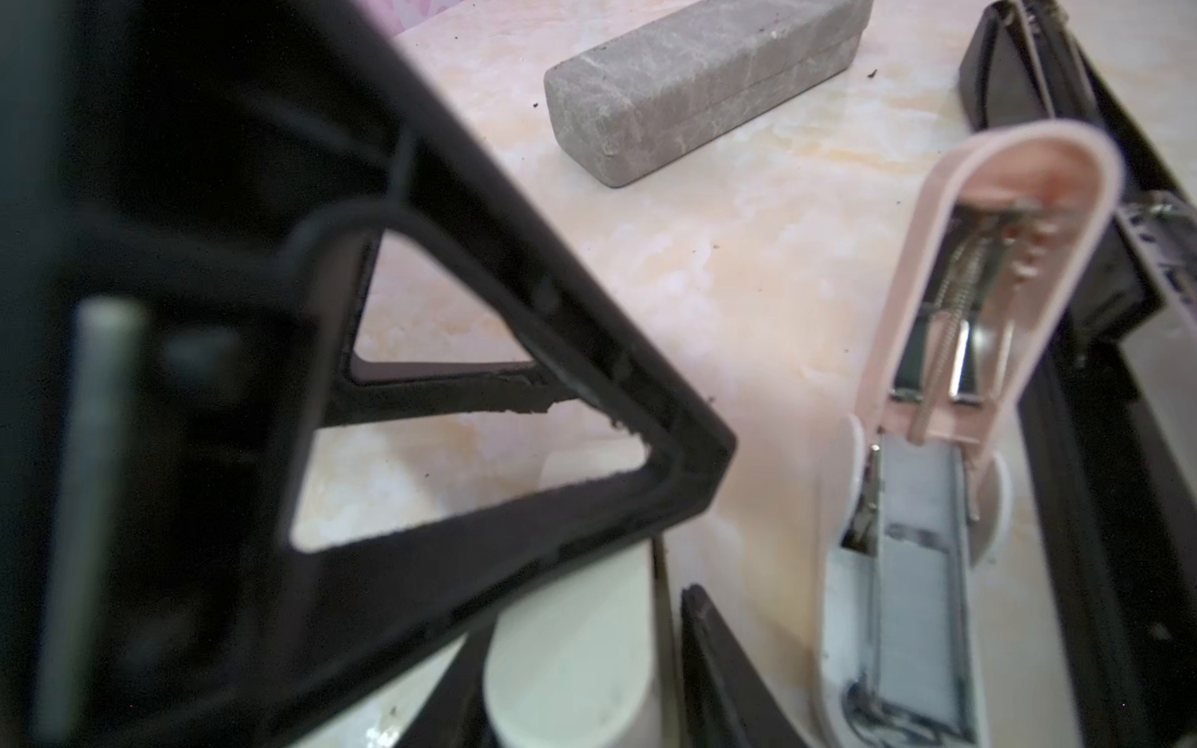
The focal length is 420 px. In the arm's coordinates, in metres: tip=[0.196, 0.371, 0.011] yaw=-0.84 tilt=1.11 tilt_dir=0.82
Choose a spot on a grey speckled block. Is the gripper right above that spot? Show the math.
Grey speckled block: pixel (650, 95)
Going straight down, the gripper lands at: (597, 620)
Error right in the picture: about 0.031 m
Error up in the picture: about 0.179 m
Picture right, in the arm's axes = (cos(yaw), sin(yaw)) = (cos(-0.84), sin(-0.84)) = (0.667, -0.745)
Picture up, in the arm's axes = (-sin(yaw), cos(yaw)) = (0.745, 0.667)
Move = error right * picture right + error up * picture up = 0.031 * (0.667, -0.745) + 0.179 * (0.745, 0.667) = (0.154, 0.096) m
New position = tip + move = (0.196, 0.371) + (0.154, 0.096) = (0.350, 0.467) m
Length of the move = sqrt(0.154^2 + 0.096^2) = 0.181 m
Lined up (within 0.02 m)? 0.181 >= 0.02, so no
